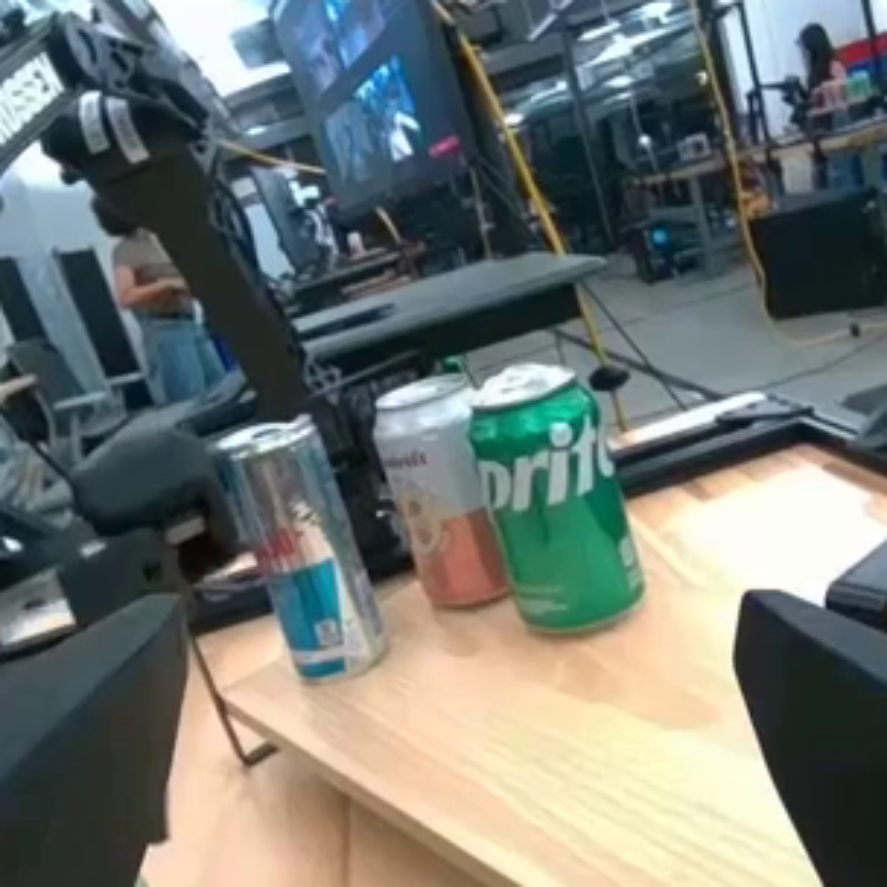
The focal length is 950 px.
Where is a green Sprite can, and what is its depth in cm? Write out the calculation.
Pixel: (538, 439)
Endpoints: (518, 365), (590, 629)
Span in the image = √((590 - 518)² + (629 - 365)²) = 274 px
True span ≈ 13.5 cm
Distance from the camera = focal length × true span / span in the image = 950 × 13.5 / 274 = 46.8 cm
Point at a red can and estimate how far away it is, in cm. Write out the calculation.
Pixel: (427, 412)
Endpoints: (416, 383), (458, 604)
Span in the image = √((458 - 416)² + (604 - 383)²) = 225 px
True span ≈ 12.8 cm
Distance from the camera = focal length × true span / span in the image = 950 × 12.8 / 225 = 54.0 cm
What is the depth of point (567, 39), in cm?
477.8
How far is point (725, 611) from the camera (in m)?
0.453
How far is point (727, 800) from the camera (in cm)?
32.4
